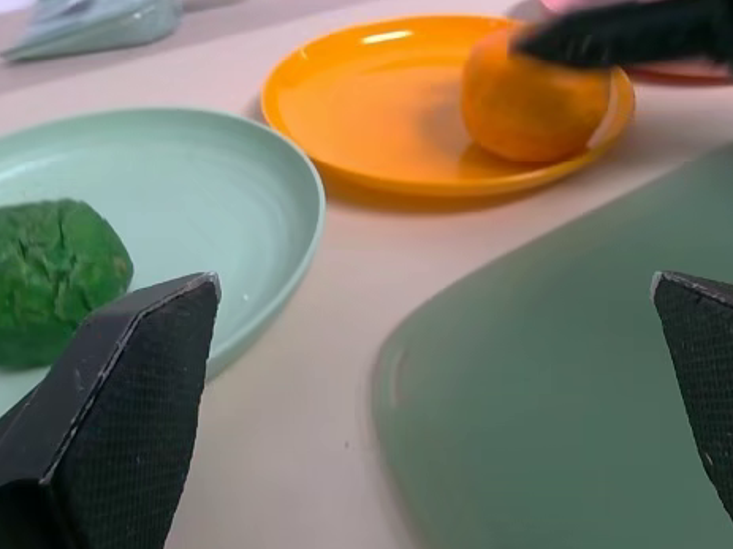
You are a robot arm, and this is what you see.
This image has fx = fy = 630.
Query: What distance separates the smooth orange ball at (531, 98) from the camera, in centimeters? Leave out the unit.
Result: 26.8
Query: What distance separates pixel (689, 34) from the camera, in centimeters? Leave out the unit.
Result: 22.0
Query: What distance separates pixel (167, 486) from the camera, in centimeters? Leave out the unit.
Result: 7.9
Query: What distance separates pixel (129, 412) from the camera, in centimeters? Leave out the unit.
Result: 7.1
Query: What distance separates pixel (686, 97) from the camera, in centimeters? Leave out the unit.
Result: 34.9
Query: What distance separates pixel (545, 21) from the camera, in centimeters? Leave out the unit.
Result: 24.9
